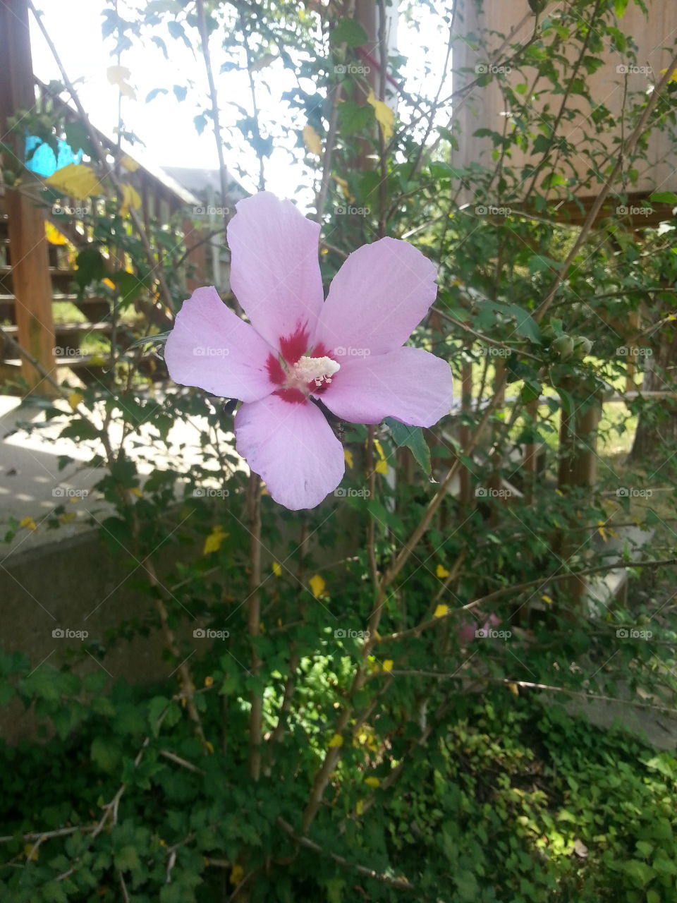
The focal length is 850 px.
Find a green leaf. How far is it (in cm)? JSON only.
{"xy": [411, 441], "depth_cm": 27.3}
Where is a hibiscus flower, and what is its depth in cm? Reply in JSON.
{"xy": [310, 346], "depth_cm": 26.8}
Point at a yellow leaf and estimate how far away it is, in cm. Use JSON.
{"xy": [75, 180], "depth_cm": 47.5}
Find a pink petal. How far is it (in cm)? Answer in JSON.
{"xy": [276, 269], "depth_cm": 25.6}
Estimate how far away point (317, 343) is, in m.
0.267
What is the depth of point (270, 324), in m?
0.259
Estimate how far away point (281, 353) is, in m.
0.262
